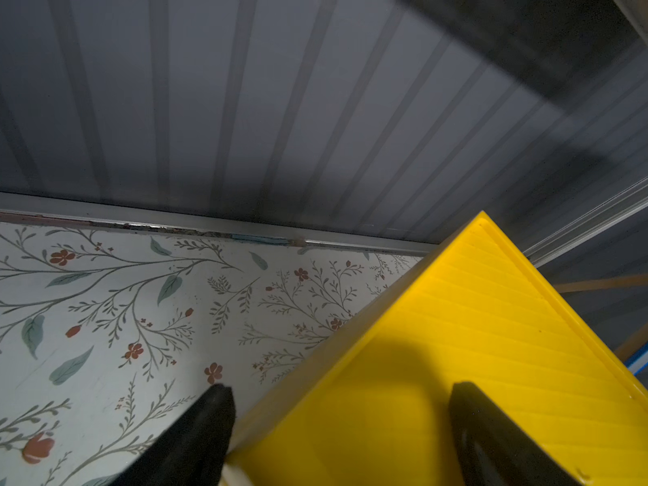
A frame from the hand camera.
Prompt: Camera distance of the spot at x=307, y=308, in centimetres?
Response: Roughly 34.1 centimetres from the viewpoint.

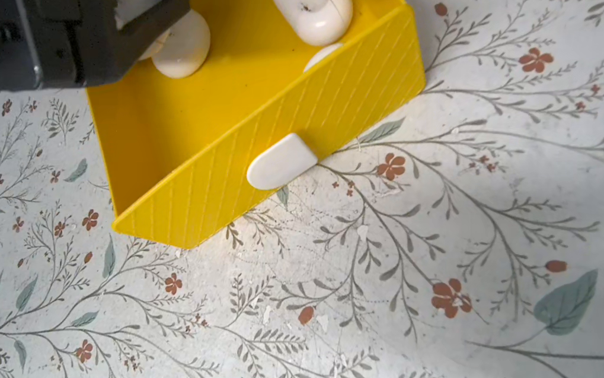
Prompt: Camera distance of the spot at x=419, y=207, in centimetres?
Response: Roughly 22.2 centimetres from the viewpoint.

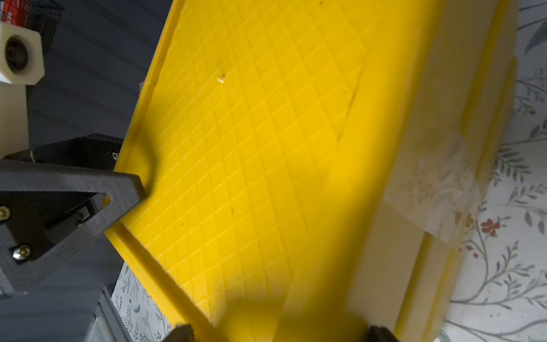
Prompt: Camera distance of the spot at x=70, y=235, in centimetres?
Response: Roughly 15.3 centimetres from the viewpoint.

